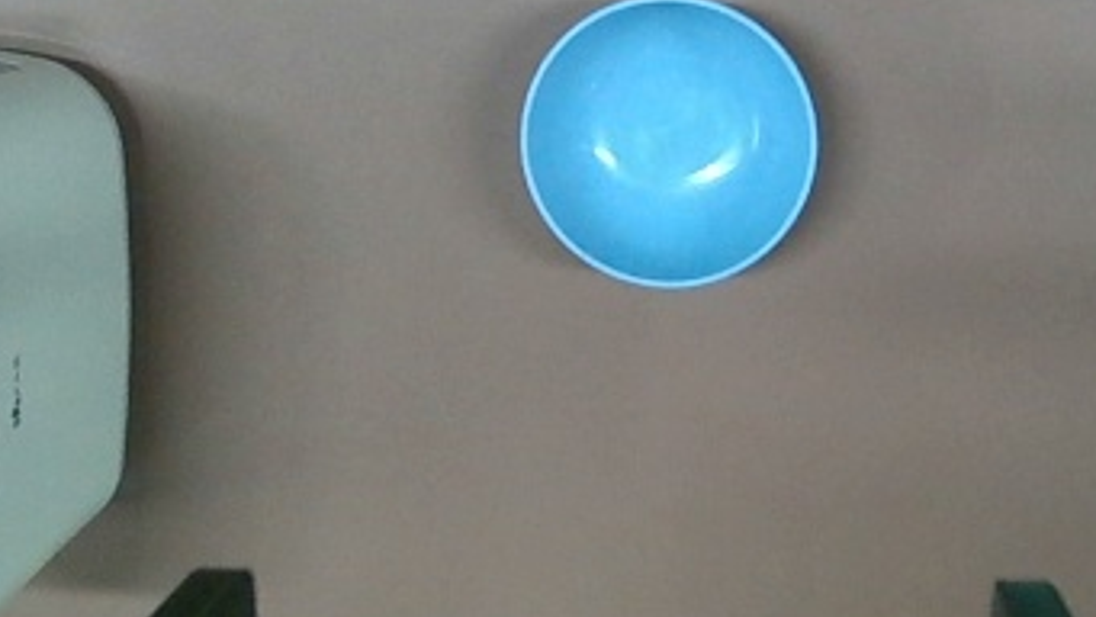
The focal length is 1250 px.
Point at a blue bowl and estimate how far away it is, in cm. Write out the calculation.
Pixel: (670, 114)
Edges: (522, 141), (817, 141)
Size in pixels = 817 - 522 = 295 px
Real size ≈ 13.7 cm
Distance from the camera = focal length * real size / size in pixels = 1250 * 13.7 / 295 = 58.1 cm
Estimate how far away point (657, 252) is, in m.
0.600
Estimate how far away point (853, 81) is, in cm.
61.5
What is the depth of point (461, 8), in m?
0.612
